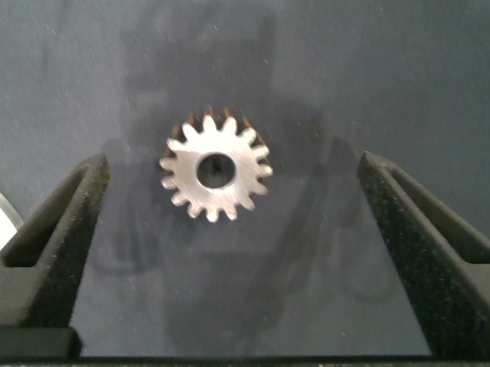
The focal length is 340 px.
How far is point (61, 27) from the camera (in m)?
0.14
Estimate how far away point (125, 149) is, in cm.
15.4
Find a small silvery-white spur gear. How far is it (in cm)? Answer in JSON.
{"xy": [216, 168], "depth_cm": 15.5}
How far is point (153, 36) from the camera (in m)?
0.14
